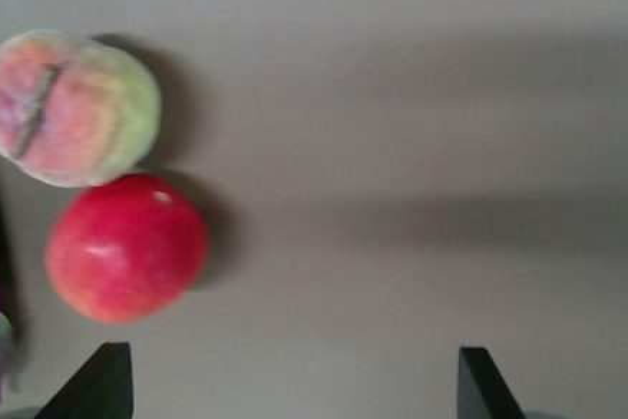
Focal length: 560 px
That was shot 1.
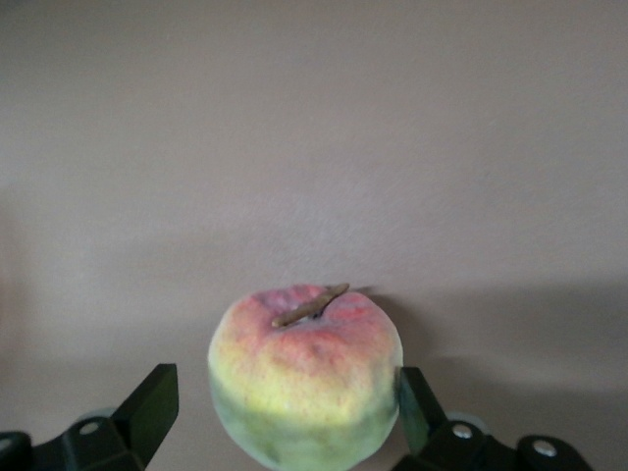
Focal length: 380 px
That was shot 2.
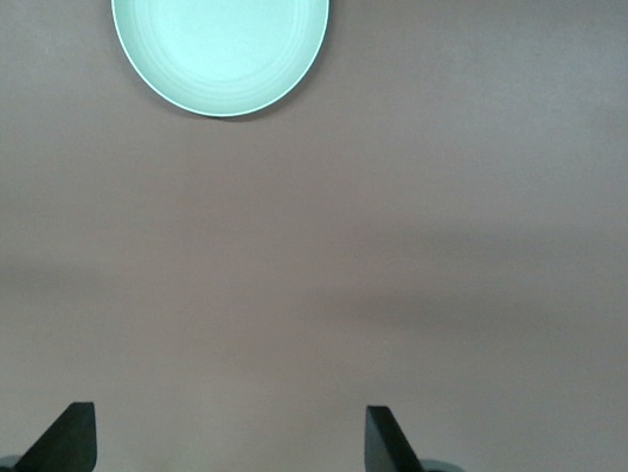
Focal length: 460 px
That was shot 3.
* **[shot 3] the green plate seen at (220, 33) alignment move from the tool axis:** 3 centimeters left, 25 centimeters up
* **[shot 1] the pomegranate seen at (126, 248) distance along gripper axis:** 11 centimeters
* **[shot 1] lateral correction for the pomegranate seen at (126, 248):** 9 centimeters left
